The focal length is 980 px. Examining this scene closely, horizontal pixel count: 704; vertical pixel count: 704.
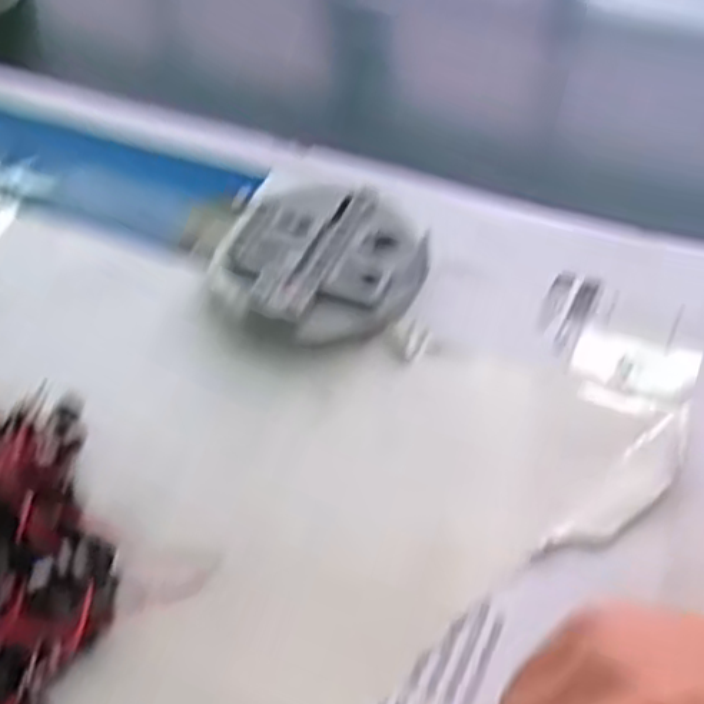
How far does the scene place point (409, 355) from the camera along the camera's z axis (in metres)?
0.457

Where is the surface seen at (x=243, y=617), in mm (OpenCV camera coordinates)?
(-44, 107, 399)

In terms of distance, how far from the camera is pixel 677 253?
1.587 ft

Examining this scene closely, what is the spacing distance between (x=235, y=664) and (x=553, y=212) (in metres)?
0.275

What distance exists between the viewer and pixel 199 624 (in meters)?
0.391

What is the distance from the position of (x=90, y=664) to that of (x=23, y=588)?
0.039 metres

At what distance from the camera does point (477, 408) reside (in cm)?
45.0

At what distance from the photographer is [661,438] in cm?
40.9

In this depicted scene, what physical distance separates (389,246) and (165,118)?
188 mm

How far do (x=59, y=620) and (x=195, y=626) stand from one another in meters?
0.052

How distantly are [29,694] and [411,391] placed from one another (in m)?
0.203

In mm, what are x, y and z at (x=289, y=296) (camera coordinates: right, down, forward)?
(-29, -26, 462)

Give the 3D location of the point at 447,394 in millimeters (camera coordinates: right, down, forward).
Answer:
(44, 19, 451)

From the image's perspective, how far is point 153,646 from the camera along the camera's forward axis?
382 millimetres

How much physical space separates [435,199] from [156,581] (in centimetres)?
25.6

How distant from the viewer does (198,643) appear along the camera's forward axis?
1.270 ft

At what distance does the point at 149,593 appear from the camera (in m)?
0.395

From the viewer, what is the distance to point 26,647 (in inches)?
14.41
